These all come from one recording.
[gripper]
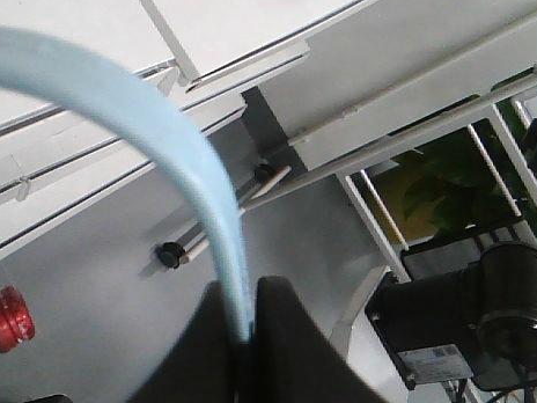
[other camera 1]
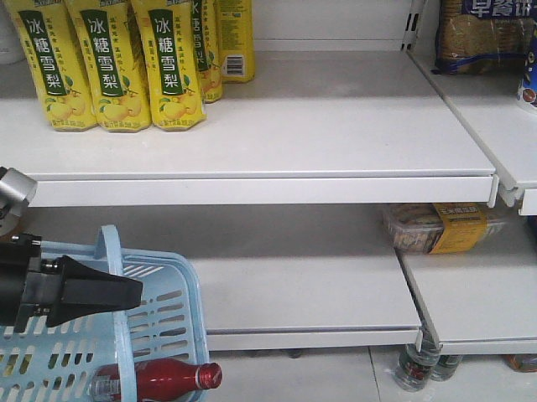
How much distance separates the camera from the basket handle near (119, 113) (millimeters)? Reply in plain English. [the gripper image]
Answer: I'd estimate 83 millimeters.
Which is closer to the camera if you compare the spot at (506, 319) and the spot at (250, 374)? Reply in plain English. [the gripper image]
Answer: It's the spot at (250, 374).
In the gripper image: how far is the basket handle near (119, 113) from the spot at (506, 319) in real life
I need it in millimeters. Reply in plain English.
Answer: roughly 463 millimeters
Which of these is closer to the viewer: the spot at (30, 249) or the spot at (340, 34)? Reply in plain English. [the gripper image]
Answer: The spot at (30, 249) sits closer.
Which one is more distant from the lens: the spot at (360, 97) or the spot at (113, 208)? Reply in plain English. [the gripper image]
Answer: My answer is the spot at (360, 97).
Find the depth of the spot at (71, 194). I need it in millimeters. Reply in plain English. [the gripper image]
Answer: Maybe 1026 millimeters.
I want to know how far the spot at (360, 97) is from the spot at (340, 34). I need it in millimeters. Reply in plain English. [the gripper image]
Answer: 182 millimeters
